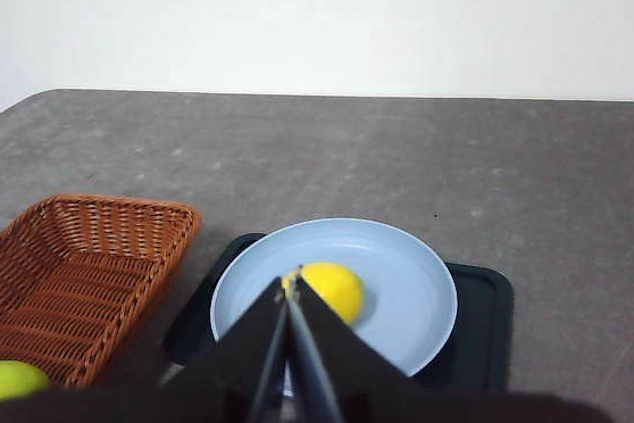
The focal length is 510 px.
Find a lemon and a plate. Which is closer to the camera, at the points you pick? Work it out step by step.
Lemon: at (335, 288), depth: about 39.0 cm
Plate: at (405, 296), depth: about 43.1 cm
Comparison: 39.0 < 43.1
Answer: lemon
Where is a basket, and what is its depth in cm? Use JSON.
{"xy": [73, 279], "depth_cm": 51.1}
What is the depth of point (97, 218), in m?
0.53
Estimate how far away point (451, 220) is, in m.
0.52
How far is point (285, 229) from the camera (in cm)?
49.5
